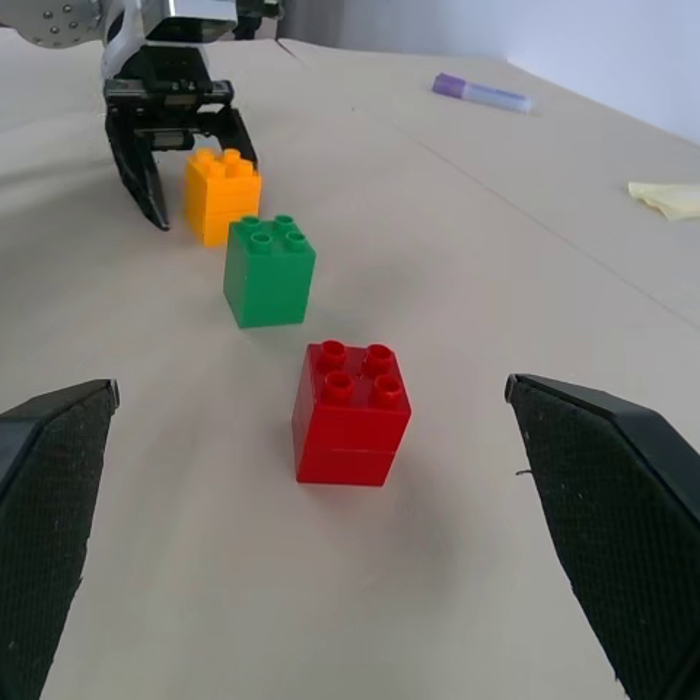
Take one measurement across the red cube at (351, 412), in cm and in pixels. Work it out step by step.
Actual span ≈ 4.7 cm
Endpoints: (348, 484), (355, 345)
Span in the image = √((355 − 348)² + (484 − 345)²) = 139 px
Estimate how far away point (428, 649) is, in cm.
15.4
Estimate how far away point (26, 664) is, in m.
0.065
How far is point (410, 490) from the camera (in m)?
0.199
